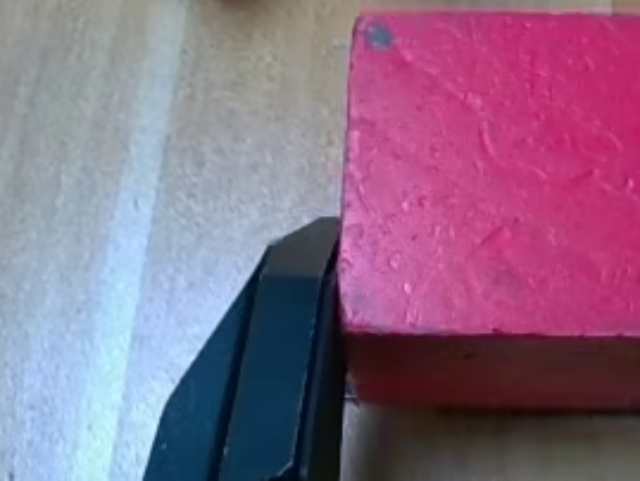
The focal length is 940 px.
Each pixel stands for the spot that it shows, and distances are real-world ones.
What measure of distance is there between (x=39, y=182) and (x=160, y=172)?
0.068 feet

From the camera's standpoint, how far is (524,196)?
9.9cm

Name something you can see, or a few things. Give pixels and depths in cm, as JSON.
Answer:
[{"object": "red block", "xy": [522, 196], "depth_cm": 9.9}]

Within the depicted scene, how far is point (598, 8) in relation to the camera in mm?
174

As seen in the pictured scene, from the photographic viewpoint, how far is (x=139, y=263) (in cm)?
15.8

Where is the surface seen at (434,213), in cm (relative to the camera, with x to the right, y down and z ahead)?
(1.2, -0.3, 9.9)

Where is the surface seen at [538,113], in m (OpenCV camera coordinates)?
(0.025, -0.014, 0.103)

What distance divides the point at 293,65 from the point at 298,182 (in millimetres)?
25

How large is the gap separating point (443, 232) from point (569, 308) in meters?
0.015

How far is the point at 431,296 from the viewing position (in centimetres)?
9.6

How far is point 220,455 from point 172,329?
0.235 feet

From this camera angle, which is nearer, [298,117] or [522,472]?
[522,472]

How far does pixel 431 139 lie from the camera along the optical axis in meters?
0.103

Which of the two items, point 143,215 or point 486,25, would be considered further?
point 143,215

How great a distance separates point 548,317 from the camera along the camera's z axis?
95 millimetres

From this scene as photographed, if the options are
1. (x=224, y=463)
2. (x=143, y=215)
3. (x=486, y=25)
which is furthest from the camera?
(x=143, y=215)

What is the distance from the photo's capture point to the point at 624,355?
100 mm

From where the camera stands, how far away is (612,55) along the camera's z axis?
10.5 centimetres
